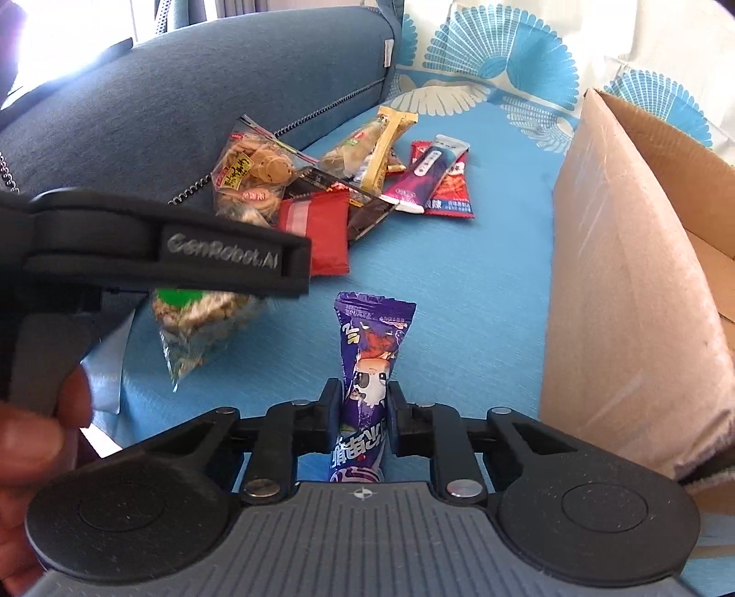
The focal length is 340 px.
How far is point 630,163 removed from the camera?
0.117 metres

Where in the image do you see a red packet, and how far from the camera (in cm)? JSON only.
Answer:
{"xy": [321, 229], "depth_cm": 23.5}

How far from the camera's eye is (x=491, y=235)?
0.273 m

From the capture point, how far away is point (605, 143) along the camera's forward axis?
0.160m

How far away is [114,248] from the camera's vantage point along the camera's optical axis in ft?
0.205

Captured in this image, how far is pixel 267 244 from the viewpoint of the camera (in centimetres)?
9.2

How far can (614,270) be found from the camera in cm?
12.4

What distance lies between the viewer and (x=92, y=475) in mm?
48

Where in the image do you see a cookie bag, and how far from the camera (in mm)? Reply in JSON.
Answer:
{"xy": [257, 169], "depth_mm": 254}

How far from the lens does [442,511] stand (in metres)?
0.050

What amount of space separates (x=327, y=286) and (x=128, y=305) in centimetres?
14.8

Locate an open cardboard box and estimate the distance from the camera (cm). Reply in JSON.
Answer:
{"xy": [620, 275], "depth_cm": 11.5}

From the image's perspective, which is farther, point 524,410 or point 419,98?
point 419,98

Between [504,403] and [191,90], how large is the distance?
31.4cm

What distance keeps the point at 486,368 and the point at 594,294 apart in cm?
7.9

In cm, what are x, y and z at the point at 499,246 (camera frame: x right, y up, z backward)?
(11.2, 5.1, -26.5)

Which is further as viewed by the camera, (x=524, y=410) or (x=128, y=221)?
(x=524, y=410)

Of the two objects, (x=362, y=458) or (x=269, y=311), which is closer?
(x=362, y=458)

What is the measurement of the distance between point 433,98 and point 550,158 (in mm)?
208

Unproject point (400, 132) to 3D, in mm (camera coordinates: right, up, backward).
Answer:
(36, 167, -295)

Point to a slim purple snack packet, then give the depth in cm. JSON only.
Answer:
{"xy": [372, 349], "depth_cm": 12.5}
